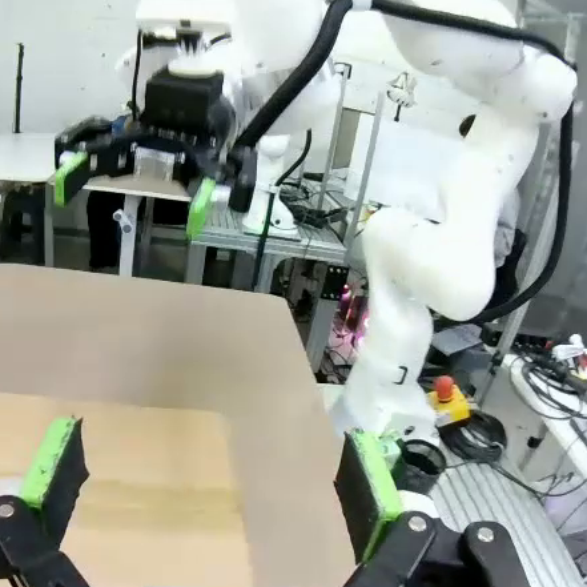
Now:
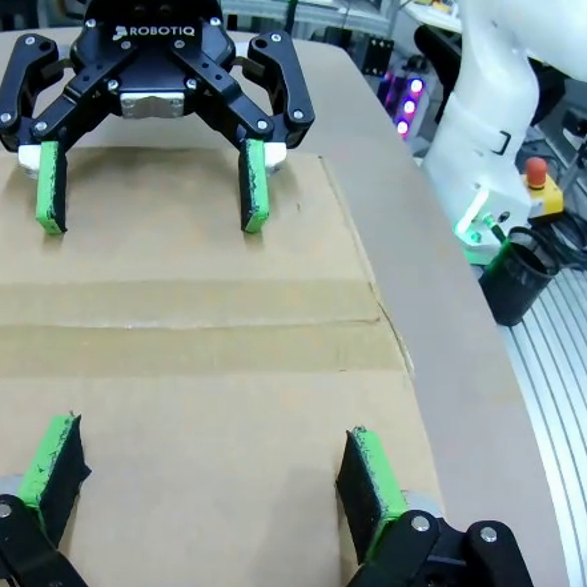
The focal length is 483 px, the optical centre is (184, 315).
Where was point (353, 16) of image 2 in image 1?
[313, 247]
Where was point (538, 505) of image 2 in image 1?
out of view
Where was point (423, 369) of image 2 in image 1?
[298, 546]
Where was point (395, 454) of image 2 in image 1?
[229, 573]
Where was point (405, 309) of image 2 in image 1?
[291, 507]
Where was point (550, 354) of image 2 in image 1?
hidden
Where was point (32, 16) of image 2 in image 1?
[38, 217]
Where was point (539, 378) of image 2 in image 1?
hidden
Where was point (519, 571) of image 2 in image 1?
on the gripper
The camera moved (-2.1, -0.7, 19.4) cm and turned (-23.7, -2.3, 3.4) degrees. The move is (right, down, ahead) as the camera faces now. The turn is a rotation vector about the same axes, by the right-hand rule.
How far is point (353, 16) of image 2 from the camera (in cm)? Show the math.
Match in image 1: (313, 247)
Lens distortion: too large to triangulate
Depth ≈ 121.1 cm
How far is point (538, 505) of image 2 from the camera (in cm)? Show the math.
Match in image 1: out of view, so can't triangulate
Depth ≈ 24.1 cm
